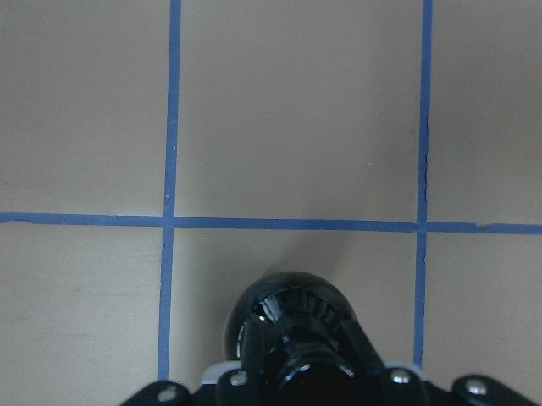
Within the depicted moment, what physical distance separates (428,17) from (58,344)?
46.6 cm

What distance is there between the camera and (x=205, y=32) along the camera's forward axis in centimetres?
36.8

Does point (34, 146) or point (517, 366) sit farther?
point (517, 366)

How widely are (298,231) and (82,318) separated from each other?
0.698 ft

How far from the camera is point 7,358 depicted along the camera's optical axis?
1.152ft

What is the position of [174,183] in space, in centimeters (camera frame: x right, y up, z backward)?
(-9.3, 1.7, -36.3)

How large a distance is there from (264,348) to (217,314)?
0.766 ft

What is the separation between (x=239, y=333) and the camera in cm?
21.5

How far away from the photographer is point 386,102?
1.240ft

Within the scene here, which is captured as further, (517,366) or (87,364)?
(517,366)

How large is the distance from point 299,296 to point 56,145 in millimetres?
275

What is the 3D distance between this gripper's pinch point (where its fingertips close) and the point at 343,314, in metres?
0.06

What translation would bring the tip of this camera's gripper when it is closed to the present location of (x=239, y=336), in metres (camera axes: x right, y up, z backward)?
(-0.031, -0.015, -0.054)

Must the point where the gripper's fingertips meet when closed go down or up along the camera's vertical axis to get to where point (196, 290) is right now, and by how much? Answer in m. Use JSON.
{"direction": "down", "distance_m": 0.023}

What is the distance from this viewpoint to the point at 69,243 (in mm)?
356

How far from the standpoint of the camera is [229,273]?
0.36 metres

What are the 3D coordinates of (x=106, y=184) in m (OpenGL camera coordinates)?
(-0.155, 0.016, -0.359)

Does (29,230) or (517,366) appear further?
(517,366)

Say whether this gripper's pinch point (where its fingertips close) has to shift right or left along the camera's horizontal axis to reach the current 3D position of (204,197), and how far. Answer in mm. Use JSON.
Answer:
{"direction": "left", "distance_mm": 77}

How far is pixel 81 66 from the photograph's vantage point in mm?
360

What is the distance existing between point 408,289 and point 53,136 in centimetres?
36.1

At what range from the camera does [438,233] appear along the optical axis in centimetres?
37.9

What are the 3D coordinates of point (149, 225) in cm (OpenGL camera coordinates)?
(-11.5, -2.1, -36.1)

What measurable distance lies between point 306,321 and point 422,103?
274mm

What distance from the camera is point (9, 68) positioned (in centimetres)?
35.5
